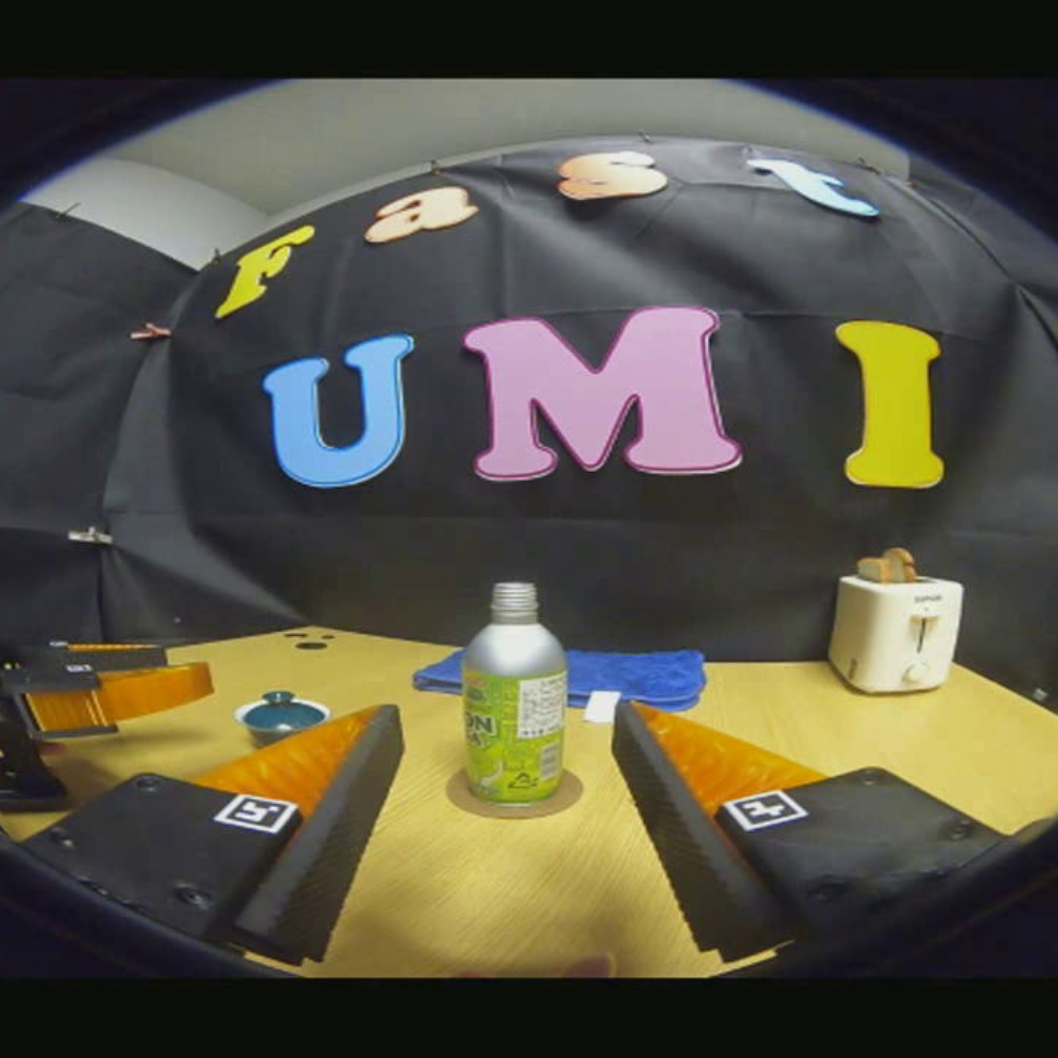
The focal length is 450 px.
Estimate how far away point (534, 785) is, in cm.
26.6
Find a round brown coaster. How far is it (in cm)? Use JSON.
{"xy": [466, 798], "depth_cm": 28.3}
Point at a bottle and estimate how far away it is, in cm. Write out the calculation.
Pixel: (512, 656)
Endpoints: (463, 693), (566, 693)
Size in the image = 566 - 463 = 103 px
Real size ≈ 6.4 cm
Distance from the camera = focal length * real size / size in the image = 450 * 6.4 / 103 = 28.0 cm
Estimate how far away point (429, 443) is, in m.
0.634
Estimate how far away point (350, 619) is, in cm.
80.0
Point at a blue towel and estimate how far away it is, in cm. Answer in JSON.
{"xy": [656, 678], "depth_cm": 49.3}
